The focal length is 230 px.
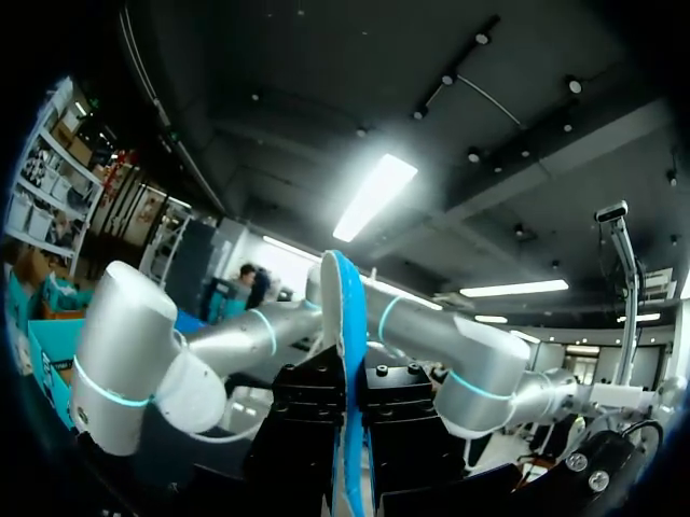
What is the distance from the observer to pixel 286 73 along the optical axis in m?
1.508

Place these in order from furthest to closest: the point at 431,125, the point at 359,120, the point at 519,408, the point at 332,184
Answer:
the point at 332,184, the point at 359,120, the point at 431,125, the point at 519,408

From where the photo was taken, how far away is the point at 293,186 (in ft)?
11.019

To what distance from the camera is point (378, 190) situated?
2089 mm

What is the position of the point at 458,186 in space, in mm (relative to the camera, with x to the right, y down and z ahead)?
(1168, -846, 2187)

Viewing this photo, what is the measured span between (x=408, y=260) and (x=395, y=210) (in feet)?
5.064

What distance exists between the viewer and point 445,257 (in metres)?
3.648

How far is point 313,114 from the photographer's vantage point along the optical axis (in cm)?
196.3

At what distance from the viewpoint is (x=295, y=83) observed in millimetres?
1616

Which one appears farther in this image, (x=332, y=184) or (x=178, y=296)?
(x=332, y=184)

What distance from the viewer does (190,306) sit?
149.4 centimetres

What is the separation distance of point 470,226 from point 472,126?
4.623 feet

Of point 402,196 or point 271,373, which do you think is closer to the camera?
point 271,373

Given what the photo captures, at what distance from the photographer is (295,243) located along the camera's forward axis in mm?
4222

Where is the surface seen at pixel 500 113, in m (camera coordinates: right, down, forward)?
(1.172, -1.186, 1.202)

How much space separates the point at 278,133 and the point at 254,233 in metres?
2.452

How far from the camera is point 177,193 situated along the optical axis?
343.4cm

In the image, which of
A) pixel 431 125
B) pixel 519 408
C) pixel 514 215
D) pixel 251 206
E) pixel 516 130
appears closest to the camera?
pixel 519 408

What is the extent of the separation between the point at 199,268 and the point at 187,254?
175mm

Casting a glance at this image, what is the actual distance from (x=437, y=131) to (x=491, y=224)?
1641 mm

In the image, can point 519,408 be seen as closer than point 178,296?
Yes

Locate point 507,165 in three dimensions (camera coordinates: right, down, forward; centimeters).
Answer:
(132.7, -84.6, 147.3)

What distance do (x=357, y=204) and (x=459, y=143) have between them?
126.4cm
